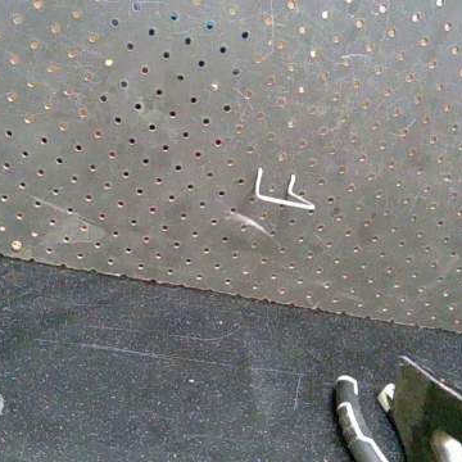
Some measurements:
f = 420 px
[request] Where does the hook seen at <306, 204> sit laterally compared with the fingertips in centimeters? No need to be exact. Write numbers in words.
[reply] Nine centimetres right
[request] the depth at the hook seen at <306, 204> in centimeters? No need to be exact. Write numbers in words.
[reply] Thirty-five centimetres
